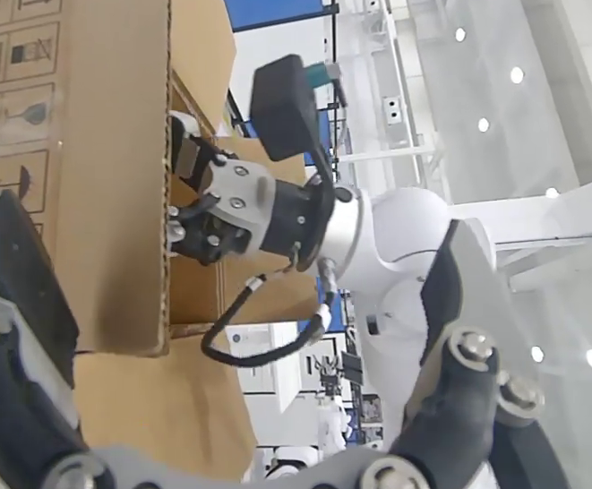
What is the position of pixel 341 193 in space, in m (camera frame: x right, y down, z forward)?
(0.033, -0.038, 0.318)

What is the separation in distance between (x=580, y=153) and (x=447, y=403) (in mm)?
5994

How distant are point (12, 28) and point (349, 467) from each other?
0.262m

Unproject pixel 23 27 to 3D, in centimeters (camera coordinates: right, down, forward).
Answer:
(-14.9, -11.9, 20.4)

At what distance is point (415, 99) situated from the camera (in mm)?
6692

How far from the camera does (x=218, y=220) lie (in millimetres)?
302

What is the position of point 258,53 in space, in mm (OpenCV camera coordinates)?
(-285, -1524, 3281)

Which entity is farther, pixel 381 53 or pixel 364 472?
pixel 381 53

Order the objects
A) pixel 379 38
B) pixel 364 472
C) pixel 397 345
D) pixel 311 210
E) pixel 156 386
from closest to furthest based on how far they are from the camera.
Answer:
pixel 364 472, pixel 156 386, pixel 311 210, pixel 397 345, pixel 379 38

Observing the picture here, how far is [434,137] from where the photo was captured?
6695 millimetres

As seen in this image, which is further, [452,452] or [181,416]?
[181,416]

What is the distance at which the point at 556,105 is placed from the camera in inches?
201.18

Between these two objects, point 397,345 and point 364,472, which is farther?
point 397,345

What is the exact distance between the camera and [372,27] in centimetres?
639.7

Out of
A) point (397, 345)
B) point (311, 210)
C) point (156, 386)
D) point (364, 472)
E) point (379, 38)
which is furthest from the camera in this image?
point (379, 38)

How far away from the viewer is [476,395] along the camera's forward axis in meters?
0.081

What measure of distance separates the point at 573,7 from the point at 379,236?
5836mm

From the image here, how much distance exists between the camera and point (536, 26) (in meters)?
5.224

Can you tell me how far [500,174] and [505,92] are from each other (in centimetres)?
110.6

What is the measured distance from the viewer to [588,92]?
15.415 feet

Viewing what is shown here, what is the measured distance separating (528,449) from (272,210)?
0.238 metres

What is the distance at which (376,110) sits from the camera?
21.624ft

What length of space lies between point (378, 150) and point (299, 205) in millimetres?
6637
